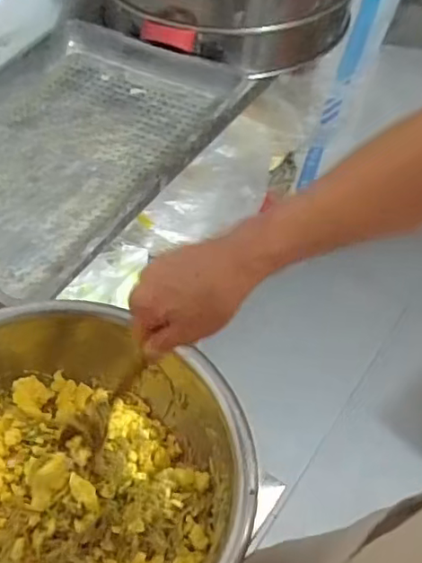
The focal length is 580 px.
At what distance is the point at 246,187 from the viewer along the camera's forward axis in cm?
123.2

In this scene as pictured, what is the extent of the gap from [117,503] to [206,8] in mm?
835

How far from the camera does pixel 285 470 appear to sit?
180.9 cm

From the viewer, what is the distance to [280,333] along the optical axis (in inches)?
76.48

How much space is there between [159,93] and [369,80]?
0.739 metres

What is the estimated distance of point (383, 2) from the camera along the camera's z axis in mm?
1504

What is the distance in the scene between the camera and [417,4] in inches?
93.05

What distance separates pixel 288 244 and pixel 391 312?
1667 millimetres

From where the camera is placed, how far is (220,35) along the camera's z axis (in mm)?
1087

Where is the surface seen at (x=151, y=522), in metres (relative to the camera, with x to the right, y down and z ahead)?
(-0.059, 0.239, 0.541)

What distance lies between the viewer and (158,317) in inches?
17.14

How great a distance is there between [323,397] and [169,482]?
138.7 cm

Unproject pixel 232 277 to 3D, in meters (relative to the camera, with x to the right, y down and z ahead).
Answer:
(0.011, 0.001, 0.418)

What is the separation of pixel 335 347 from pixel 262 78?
1.047 m

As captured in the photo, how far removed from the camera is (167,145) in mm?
1000

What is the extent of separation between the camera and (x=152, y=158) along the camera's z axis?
971mm

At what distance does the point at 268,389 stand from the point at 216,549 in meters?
1.395

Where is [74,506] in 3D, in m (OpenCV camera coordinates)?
(-0.129, 0.215, 0.511)
